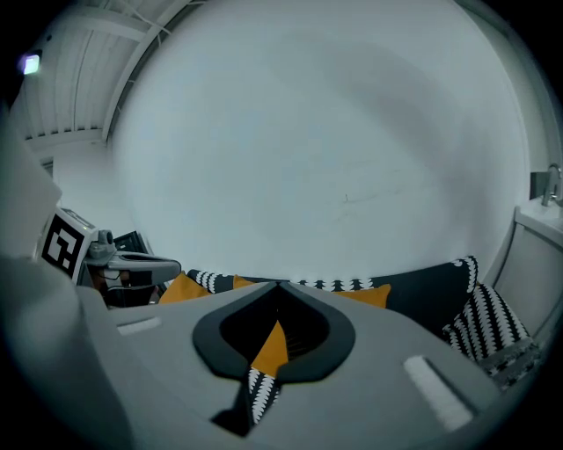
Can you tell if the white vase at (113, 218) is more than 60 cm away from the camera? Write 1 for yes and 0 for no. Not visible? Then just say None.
None
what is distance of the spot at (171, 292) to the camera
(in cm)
56.7 cm
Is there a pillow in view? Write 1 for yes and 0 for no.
1
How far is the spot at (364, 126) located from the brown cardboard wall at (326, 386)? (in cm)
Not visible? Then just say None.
None
